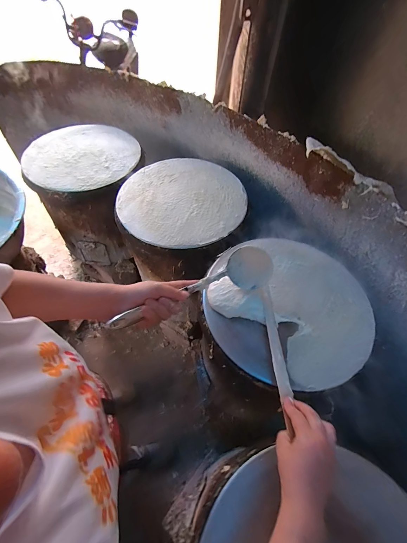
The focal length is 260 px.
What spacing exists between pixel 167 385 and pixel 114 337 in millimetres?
396

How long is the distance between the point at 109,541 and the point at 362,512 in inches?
15.11

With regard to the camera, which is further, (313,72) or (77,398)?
(313,72)

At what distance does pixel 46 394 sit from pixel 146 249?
0.457 meters

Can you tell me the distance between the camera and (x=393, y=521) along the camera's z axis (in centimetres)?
39.0

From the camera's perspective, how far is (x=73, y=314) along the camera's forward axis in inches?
15.64

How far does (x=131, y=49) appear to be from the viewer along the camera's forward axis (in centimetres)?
209.0

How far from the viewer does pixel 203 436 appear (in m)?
1.163

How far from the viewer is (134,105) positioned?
1017 mm

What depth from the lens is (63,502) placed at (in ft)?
0.685

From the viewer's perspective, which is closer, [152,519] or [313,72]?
[152,519]

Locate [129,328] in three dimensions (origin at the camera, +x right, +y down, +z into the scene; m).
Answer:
(-0.416, 0.322, 1.444)

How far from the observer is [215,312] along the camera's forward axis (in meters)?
0.555

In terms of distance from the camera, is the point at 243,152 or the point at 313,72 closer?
the point at 243,152

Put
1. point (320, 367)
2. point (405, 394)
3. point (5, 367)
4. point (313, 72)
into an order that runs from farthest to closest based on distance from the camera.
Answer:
point (313, 72)
point (405, 394)
point (320, 367)
point (5, 367)

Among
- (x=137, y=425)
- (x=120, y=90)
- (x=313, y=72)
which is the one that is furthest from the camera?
(x=313, y=72)

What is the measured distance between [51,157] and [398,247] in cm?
105.3

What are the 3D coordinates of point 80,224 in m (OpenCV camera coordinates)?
(-0.436, -0.165, 0.907)

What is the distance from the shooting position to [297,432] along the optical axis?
37.4cm

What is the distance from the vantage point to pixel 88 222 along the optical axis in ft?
2.947

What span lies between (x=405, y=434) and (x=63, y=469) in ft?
2.704

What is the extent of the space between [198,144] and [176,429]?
1227 millimetres

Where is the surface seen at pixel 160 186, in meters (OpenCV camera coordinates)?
(-0.130, -0.254, 0.772)
